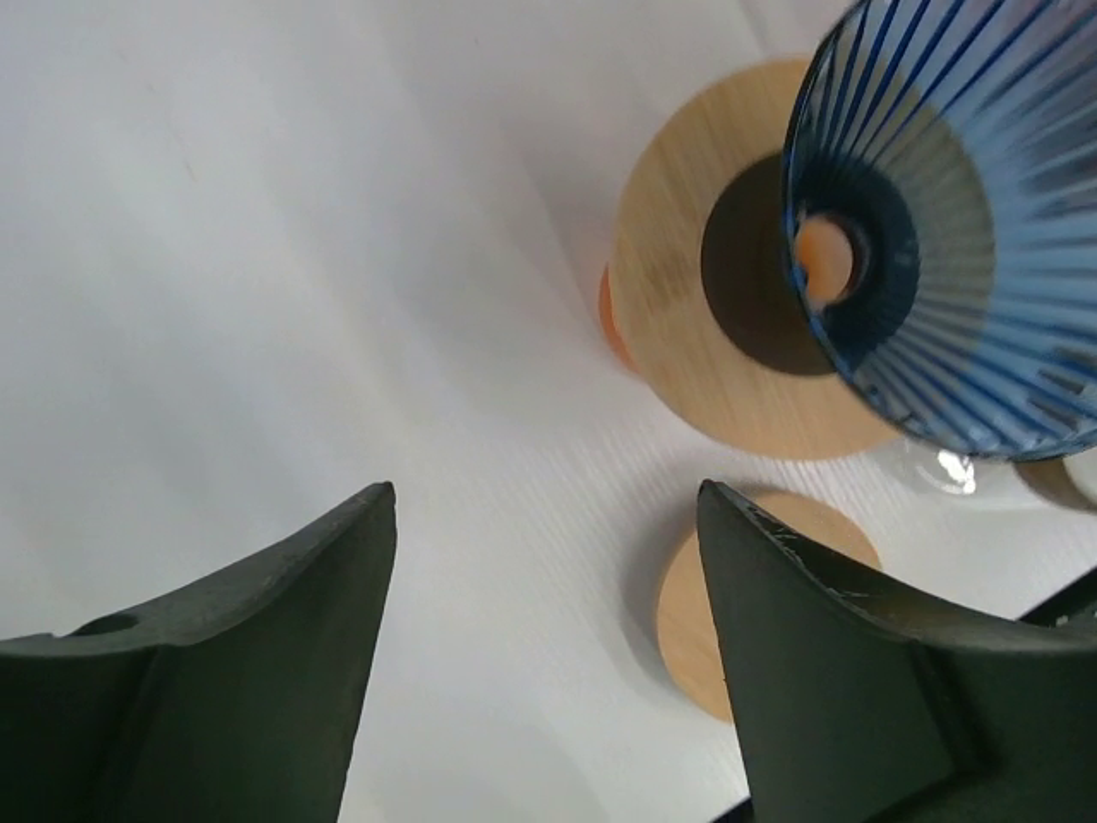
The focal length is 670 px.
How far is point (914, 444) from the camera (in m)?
0.359
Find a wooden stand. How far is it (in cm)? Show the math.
Location: (703, 316)
Edges: (683, 109), (768, 455)
Size in pixels = √((768 − 683)² + (455 − 109)²) = 356 px
Real size ≈ 10.5 cm
Depth = focal length × real size ÷ size in pixels = 670 × 10.5 ÷ 356 = 19.8 cm
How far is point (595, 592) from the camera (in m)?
0.345
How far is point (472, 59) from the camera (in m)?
0.319
